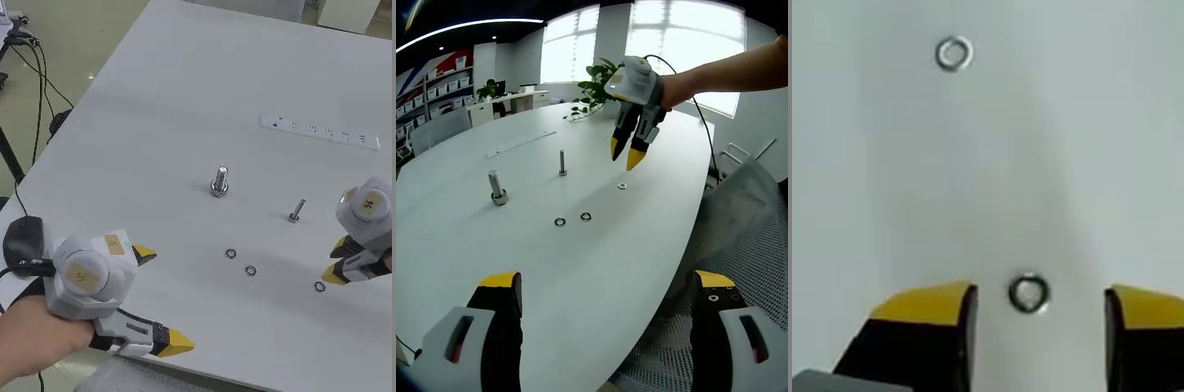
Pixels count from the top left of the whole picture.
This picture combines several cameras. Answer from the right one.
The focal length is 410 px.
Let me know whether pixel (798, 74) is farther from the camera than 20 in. No
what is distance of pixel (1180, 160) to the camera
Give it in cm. 17.9 cm
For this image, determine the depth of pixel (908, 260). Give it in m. 0.189 m
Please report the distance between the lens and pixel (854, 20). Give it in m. 0.201 m
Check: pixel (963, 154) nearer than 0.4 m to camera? Yes
